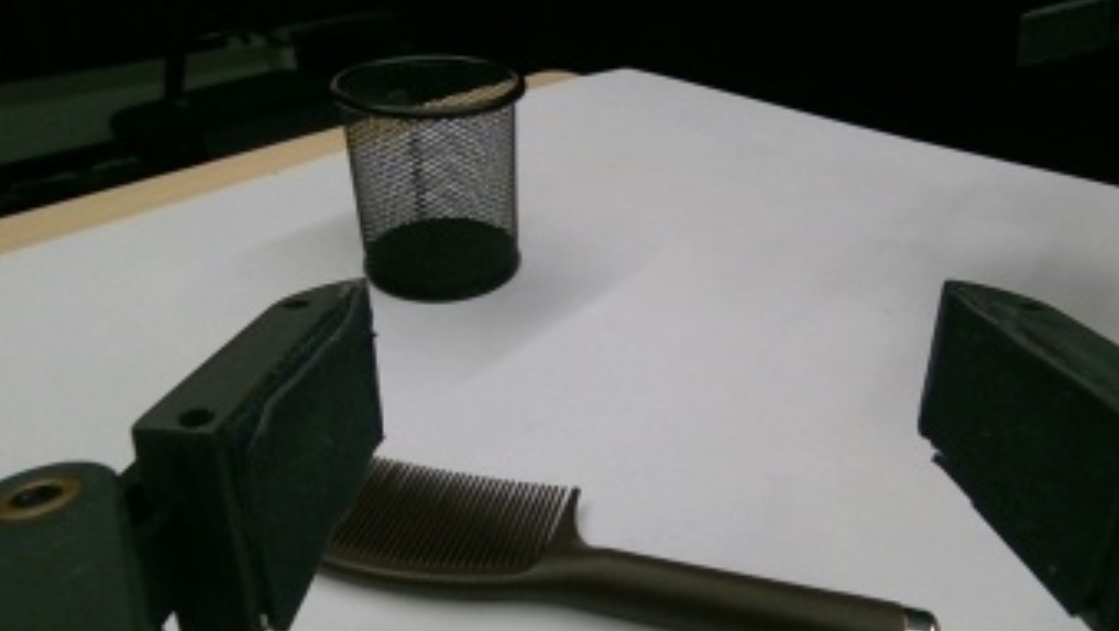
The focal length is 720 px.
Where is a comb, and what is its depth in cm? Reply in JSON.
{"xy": [450, 533], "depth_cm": 23.5}
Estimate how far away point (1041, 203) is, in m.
0.506
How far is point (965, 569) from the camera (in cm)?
24.0
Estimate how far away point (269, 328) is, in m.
0.087
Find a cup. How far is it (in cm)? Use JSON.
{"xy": [434, 170], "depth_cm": 32.1}
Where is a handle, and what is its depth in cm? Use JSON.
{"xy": [833, 626], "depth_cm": 19.9}
